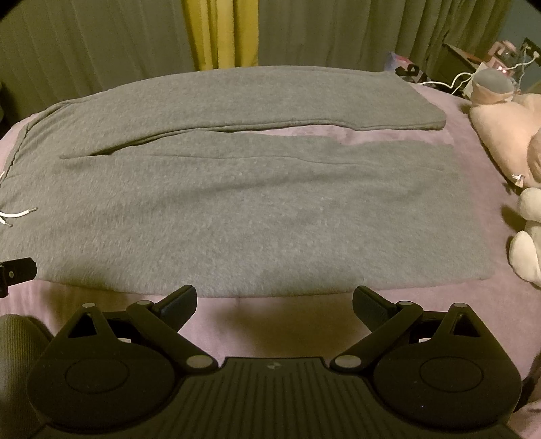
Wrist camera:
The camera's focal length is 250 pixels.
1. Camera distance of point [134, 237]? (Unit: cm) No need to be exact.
approx. 26 cm
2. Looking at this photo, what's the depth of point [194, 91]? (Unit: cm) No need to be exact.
approx. 38 cm
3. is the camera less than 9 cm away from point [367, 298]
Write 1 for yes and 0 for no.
0
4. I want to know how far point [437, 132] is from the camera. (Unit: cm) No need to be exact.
approx. 38 cm
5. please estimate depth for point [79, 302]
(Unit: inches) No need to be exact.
approx. 9 in
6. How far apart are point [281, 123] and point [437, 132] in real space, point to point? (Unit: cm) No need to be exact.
approx. 31 cm
